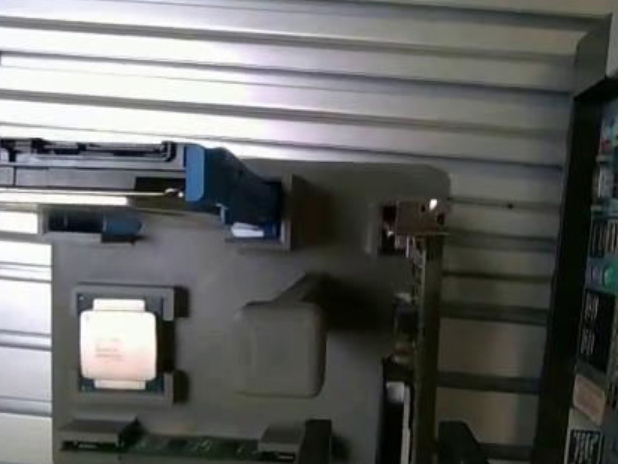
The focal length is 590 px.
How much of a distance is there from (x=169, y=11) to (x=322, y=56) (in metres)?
0.088

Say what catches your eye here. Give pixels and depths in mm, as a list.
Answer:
- processor [121, 345]: 317 mm
- gpu [397, 419]: 245 mm
- hard drive [87, 165]: 180 mm
- grey holder [273, 350]: 182 mm

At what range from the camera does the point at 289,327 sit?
0.599ft

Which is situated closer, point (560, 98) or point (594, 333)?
point (594, 333)

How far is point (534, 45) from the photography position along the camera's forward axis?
1.045 feet

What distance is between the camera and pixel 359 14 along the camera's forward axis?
0.328 m

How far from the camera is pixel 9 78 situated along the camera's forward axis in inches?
13.68

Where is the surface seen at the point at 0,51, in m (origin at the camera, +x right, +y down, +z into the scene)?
(-0.174, -0.102, 0.349)

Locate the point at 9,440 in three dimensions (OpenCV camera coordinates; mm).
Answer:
(-177, 124, 347)

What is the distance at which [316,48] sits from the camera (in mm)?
330

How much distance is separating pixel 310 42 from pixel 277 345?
0.666 ft

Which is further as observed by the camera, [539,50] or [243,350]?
[539,50]

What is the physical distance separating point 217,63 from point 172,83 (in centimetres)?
2.7

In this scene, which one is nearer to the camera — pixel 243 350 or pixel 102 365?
pixel 243 350

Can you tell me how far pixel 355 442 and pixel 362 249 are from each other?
0.353ft

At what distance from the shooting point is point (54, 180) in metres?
0.179

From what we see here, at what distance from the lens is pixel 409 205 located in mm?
198

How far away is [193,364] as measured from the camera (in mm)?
328
